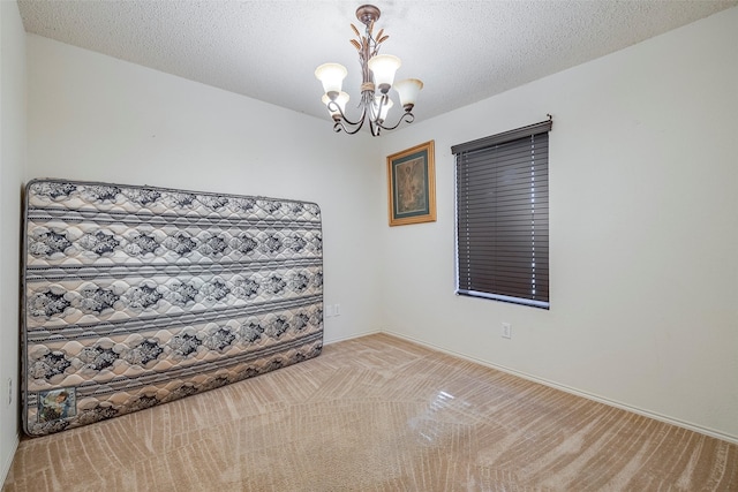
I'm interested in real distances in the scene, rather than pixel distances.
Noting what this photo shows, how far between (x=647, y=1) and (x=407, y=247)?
8.43 ft

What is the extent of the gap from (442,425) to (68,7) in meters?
3.23

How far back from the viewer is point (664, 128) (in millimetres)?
1985

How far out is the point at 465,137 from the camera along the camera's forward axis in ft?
10.1

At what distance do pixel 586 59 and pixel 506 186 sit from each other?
100 cm

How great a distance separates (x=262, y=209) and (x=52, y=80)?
5.01 feet

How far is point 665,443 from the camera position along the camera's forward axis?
1.79 meters

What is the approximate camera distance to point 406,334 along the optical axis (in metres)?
3.67

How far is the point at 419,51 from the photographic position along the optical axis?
218cm

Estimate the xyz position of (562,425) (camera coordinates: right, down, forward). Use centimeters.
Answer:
(118, 110, 196)

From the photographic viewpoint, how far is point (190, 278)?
2.39 meters

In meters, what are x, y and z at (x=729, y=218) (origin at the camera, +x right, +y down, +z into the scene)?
(2.00, -0.15, 1.79)

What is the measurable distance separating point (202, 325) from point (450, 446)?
189 cm

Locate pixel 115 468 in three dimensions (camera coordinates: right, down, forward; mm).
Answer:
(-1272, 1118, 1616)

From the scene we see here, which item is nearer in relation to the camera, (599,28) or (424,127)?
(599,28)

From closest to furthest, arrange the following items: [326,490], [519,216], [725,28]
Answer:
[326,490]
[725,28]
[519,216]

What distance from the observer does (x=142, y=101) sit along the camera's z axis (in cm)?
238

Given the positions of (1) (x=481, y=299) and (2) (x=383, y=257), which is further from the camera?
(2) (x=383, y=257)

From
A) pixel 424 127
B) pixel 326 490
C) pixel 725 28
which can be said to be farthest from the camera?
pixel 424 127

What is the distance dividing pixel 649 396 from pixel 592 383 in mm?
314

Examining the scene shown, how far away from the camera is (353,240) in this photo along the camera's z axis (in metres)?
3.72

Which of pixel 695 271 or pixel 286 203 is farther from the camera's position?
pixel 286 203

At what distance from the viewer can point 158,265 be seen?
88.8 inches
